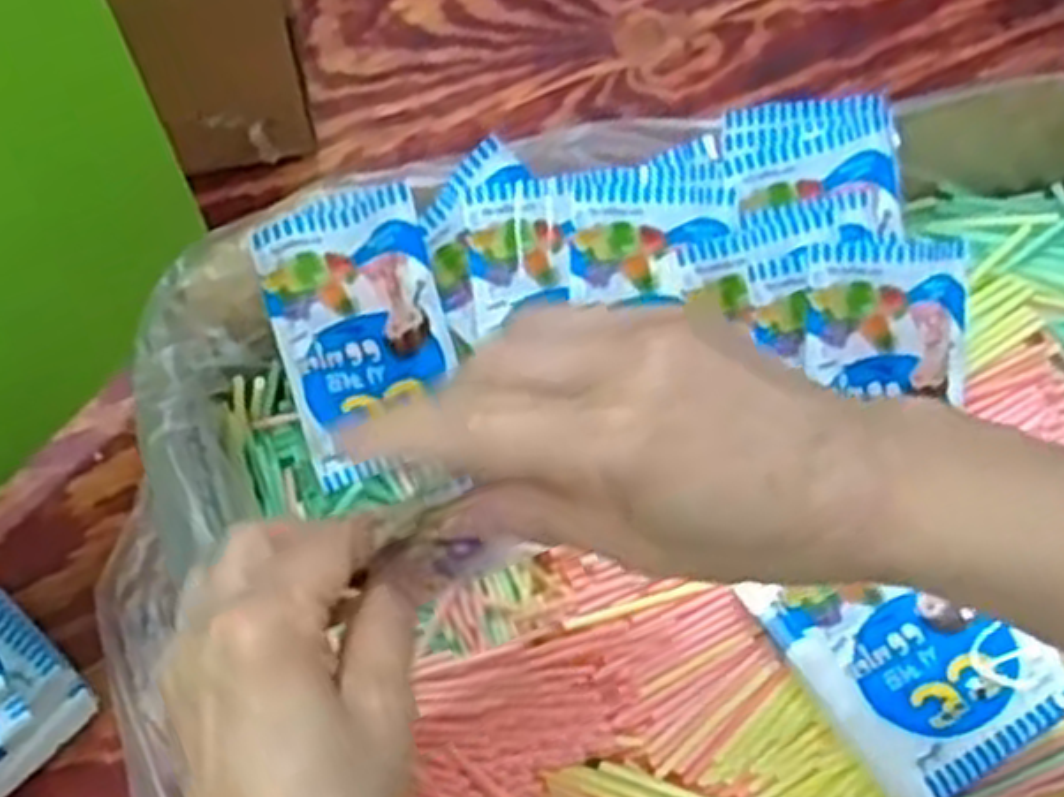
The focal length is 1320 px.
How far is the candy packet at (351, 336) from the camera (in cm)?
49.0
